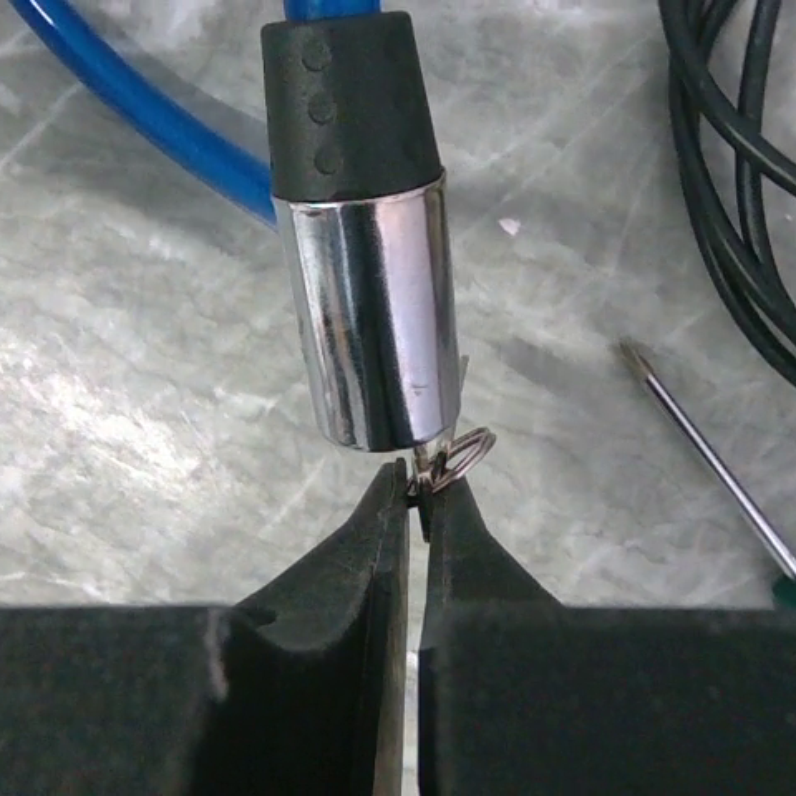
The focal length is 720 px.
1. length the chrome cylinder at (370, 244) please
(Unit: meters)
0.038
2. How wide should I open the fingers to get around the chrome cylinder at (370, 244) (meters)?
0.023
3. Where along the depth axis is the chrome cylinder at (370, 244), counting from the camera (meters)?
0.099
